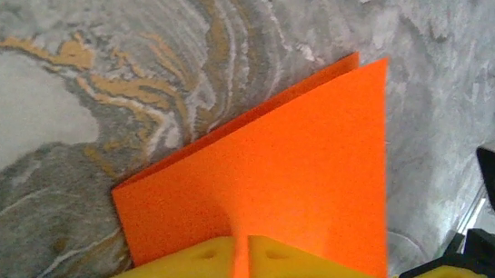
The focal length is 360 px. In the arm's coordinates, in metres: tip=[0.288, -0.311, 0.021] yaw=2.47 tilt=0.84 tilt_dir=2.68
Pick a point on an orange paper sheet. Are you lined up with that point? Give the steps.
Orange paper sheet: at (293, 175)
Where the gripper would land, going straight down: (223, 246)
Gap right in the image ≈ 0.024 m
Gap up in the image ≈ 0.015 m
Image right, in the arm's axes = (cos(yaw), sin(yaw)) = (cos(2.47), sin(2.47)) = (-0.783, 0.622)
Image up, in the arm's axes = (-sin(yaw), cos(yaw)) = (-0.622, -0.783)
Move = gap right × image right + gap up × image up = 0.024 × (-0.783, 0.622) + 0.015 × (-0.622, -0.783) = (-0.028, 0.003) m
Target = tip + move = (0.288, -0.311) + (-0.028, 0.003) = (0.260, -0.308) m
Length of the move = √((-0.028)² + 0.003²) = 0.028 m
Lined up (within 0.02 m)? 0.028 ≥ 0.02, so no
